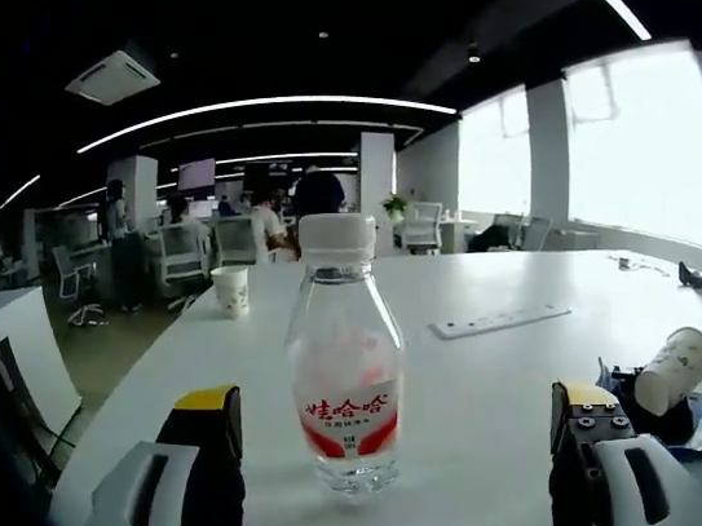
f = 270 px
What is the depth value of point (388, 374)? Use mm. 109 mm
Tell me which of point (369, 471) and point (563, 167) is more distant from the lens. point (563, 167)
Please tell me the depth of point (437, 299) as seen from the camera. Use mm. 510 mm
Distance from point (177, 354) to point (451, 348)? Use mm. 381 mm
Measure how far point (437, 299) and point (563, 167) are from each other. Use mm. 2789 mm
